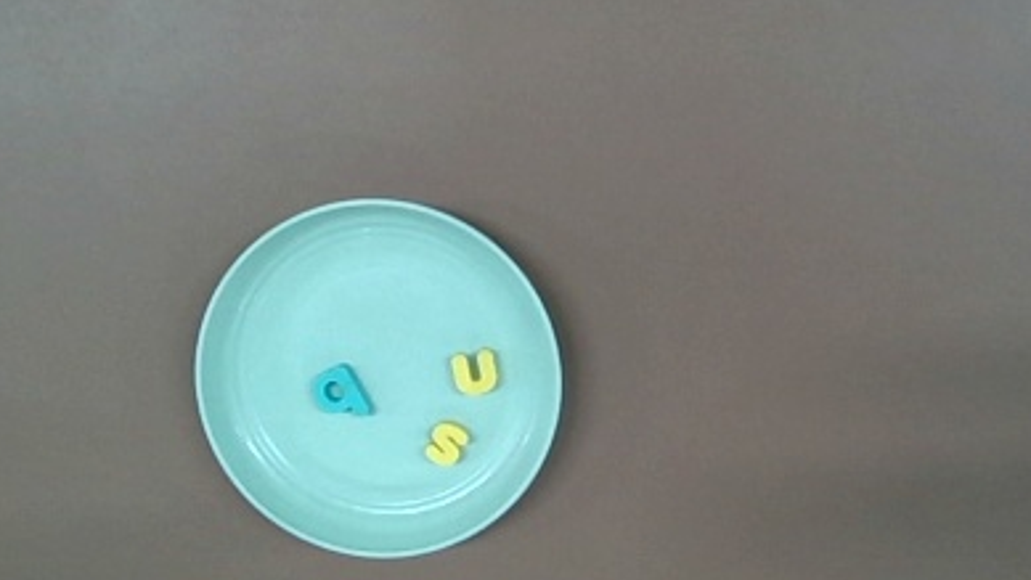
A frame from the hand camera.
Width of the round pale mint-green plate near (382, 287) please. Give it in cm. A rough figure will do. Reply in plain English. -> For the round pale mint-green plate near (382, 287), the width is 20 cm.
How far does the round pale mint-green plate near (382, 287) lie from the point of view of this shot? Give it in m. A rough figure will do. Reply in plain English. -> The depth of the round pale mint-green plate near (382, 287) is 0.56 m.
